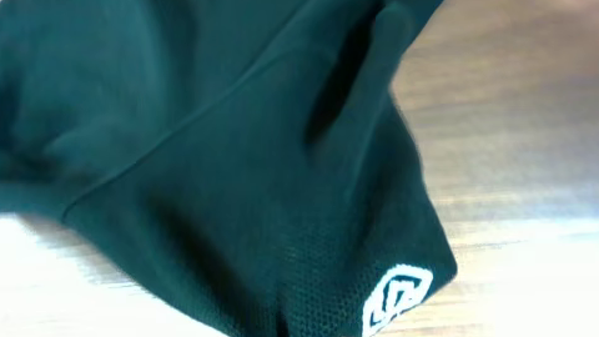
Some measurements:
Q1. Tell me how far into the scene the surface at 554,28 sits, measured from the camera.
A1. Around 32.3 cm

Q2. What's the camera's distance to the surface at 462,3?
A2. Around 33.6 cm

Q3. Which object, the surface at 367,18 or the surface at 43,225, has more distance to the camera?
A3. The surface at 43,225

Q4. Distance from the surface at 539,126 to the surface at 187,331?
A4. Around 39.3 cm

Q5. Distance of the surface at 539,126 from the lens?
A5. Around 33.4 cm

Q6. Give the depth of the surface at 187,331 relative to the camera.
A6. Around 43.3 cm

